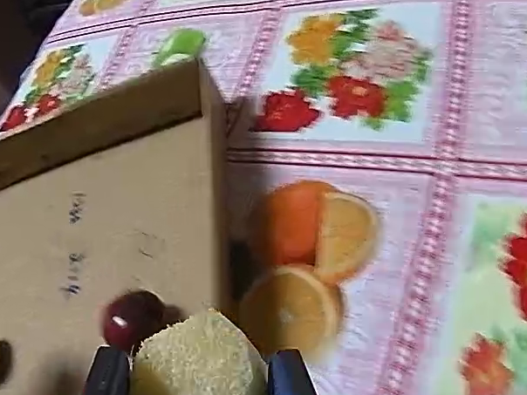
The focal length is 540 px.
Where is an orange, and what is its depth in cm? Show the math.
Position in the image: (347, 236)
Opposite edges: (317, 235), (377, 243)
Apparent size = sqrt((377 - 317)^2 + (243 - 235)^2) = 61 px
Real size ≈ 2.6 cm
Depth = focal length * real size / apparent size = 540 * 2.6 / 61 = 23.0 cm
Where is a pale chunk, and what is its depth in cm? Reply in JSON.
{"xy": [197, 374], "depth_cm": 11.5}
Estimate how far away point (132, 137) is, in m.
0.32
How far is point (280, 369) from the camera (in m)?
0.11
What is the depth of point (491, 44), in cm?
22.9
